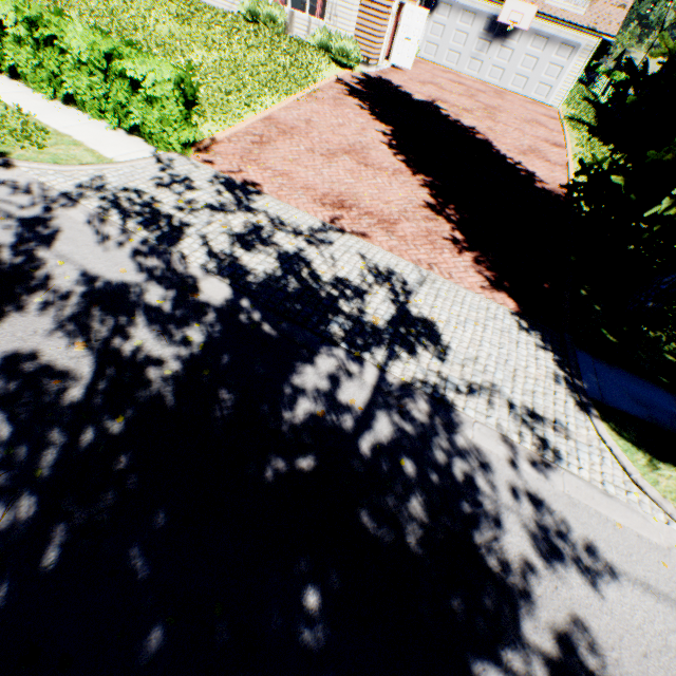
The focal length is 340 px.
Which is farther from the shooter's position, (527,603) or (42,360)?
(42,360)

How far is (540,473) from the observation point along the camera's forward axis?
15.3 feet

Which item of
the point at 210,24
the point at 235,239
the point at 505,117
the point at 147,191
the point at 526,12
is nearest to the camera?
the point at 235,239

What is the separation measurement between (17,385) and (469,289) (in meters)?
7.63

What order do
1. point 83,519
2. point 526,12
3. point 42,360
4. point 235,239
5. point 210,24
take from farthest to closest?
point 526,12 → point 210,24 → point 235,239 → point 42,360 → point 83,519

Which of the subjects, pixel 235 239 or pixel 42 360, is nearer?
pixel 42 360

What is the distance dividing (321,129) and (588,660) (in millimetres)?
12849

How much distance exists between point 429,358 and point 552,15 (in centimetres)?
2388

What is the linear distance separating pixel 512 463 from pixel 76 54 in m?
11.8

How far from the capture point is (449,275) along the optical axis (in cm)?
762

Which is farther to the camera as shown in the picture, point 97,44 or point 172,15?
point 172,15

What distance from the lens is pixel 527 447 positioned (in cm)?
491

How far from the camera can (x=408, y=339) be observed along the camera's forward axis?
230 inches

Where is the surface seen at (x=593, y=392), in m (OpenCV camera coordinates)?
(4.49, 0.96, 5.95)

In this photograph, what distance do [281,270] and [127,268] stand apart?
2.50 meters

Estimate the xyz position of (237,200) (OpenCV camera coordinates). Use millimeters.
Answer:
(-2287, -3126, 7664)

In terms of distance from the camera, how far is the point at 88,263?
5355mm

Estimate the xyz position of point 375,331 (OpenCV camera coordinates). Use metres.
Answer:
(0.64, -0.12, 5.79)

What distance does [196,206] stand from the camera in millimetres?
7055

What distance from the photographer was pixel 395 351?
18.4 feet

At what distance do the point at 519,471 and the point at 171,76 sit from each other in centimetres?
988

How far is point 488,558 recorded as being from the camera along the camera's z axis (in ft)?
12.4

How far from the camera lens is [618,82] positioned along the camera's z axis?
249 inches
